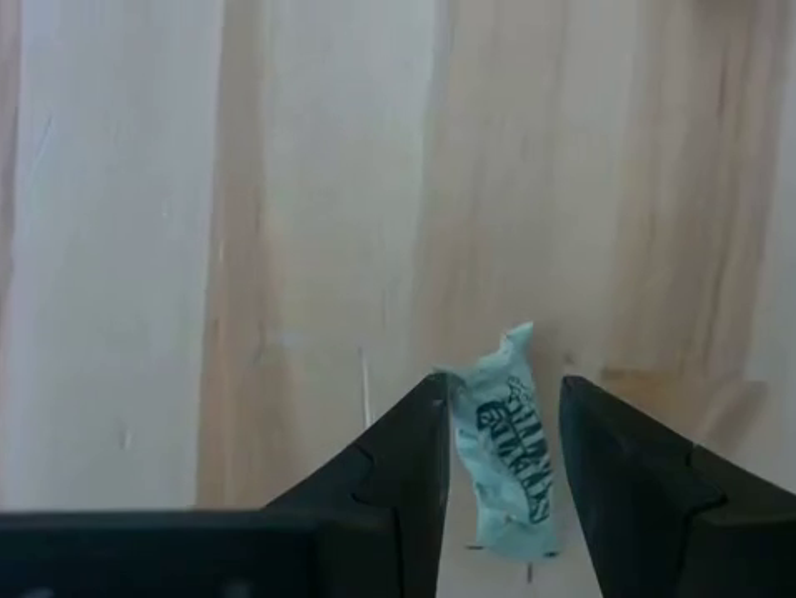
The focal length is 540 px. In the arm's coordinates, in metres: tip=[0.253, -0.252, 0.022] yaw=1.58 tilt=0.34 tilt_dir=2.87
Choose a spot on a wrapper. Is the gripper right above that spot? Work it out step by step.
Wrapper: at (507, 448)
Going straight down, the gripper lands at: (503, 394)
Gap right in the picture ≈ 0.001 m
Gap up in the picture ≈ -0.012 m
Picture right, in the arm's axes = (cos(yaw), sin(yaw)) = (cos(1.58), sin(1.58)) = (-0.009, 1.000)
Picture up, in the arm's axes = (-sin(yaw), cos(yaw)) = (-1.000, -0.009)
Move = gap right × picture right + gap up × picture up = 0.001 × (-0.009, 1.000) + (-0.012) × (-1.000, -0.009) = (0.012, 0.001) m
Target = tip + move = (0.253, -0.252) + (0.012, 0.001) = (0.265, -0.251) m
Distance to move = √(0.012² + 0.001²) = 0.012 m
Lined up (within 0.02 m)? 0.012 < 0.02, so yes
